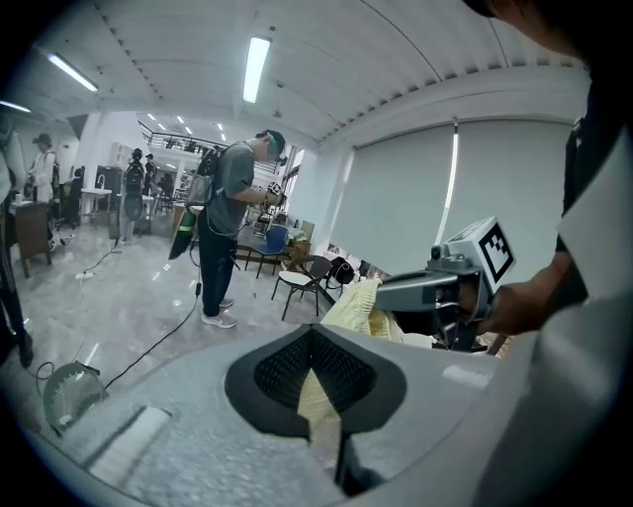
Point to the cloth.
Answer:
(313,395)

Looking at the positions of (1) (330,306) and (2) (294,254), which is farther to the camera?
(2) (294,254)

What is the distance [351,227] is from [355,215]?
0.192 meters

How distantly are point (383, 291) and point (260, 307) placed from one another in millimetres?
1667

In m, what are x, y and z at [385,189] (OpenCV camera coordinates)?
(0.923, -0.793, 1.762)

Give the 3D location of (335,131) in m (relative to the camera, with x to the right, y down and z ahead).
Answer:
(0.425, -2.364, 2.487)

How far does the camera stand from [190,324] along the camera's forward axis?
981mm

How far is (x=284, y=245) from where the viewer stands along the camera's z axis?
2394 millimetres

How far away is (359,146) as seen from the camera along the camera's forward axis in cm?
229.2

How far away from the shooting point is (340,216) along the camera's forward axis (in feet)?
8.317

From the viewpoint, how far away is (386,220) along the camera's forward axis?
170.1 cm

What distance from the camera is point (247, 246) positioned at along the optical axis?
2.329 meters

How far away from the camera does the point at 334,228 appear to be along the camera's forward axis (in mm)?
2641

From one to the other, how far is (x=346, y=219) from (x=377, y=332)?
2.356m

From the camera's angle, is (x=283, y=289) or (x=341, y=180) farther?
(x=341, y=180)

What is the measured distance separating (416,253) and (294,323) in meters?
1.441

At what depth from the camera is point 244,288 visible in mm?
1806

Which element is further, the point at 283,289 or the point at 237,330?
the point at 283,289
